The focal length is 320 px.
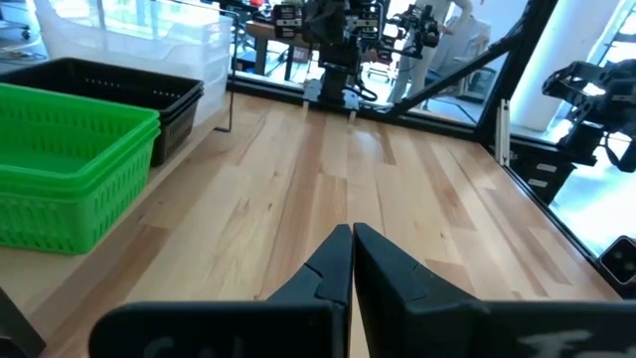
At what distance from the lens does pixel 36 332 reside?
19.7 centimetres

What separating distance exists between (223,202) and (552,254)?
1.401ft

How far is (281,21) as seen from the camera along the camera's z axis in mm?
551

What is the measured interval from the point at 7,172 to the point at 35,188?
1.5 cm

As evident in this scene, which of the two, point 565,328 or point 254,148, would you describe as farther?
point 254,148

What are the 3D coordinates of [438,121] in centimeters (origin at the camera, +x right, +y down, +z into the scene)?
(28.1, -14.5, 76.6)

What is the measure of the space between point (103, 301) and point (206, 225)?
0.114 metres

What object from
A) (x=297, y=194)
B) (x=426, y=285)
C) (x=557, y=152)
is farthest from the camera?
(x=557, y=152)

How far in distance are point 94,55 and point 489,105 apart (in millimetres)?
733

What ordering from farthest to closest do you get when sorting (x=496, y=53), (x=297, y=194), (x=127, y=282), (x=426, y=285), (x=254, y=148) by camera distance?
(x=496, y=53)
(x=254, y=148)
(x=297, y=194)
(x=127, y=282)
(x=426, y=285)

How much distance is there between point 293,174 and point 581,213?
482mm

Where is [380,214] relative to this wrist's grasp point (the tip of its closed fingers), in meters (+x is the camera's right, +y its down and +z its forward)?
(0.066, 0.022, 0.308)

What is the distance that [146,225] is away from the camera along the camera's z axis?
1.042 feet

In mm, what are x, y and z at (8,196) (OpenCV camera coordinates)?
(-179, 8, 183)

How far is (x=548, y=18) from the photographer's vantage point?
0.609 metres

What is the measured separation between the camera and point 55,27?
364 mm

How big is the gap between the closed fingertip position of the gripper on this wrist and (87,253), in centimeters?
21.6

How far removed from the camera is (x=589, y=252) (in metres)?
0.437

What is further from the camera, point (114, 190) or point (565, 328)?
point (114, 190)

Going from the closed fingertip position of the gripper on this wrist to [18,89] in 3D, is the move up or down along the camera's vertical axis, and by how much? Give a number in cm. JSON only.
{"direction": "up", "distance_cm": 9.7}

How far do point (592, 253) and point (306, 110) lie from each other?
553 millimetres

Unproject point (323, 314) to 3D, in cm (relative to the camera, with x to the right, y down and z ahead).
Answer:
(0.0, 1.4, 3.5)

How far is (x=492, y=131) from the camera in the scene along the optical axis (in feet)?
2.436

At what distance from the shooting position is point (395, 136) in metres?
0.684

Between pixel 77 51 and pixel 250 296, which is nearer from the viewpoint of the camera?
pixel 250 296

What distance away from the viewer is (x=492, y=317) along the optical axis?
3.5 cm

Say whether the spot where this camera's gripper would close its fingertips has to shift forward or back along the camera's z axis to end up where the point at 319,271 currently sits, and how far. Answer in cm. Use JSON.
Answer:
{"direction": "back", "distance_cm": 3.9}
